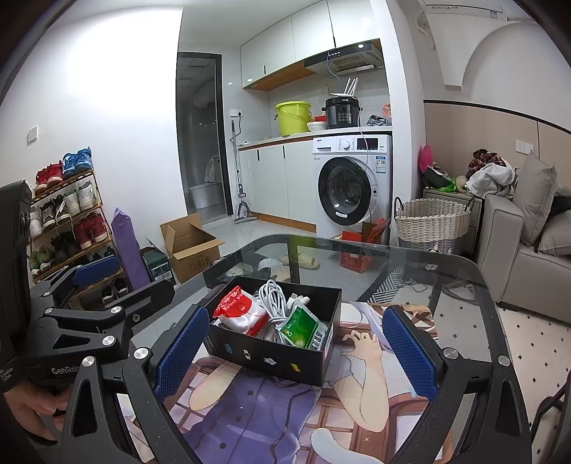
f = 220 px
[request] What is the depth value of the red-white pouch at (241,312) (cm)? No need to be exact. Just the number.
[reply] 26
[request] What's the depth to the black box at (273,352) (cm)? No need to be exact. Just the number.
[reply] 22
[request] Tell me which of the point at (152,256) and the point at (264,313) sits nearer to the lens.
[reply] point at (264,313)
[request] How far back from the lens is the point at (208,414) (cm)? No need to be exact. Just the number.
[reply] 18
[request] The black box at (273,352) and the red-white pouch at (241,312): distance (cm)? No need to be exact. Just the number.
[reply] 7
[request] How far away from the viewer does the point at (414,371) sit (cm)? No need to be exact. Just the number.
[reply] 7
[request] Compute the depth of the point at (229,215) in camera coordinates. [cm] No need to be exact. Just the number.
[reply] 247
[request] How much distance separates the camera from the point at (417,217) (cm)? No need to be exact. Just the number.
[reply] 95
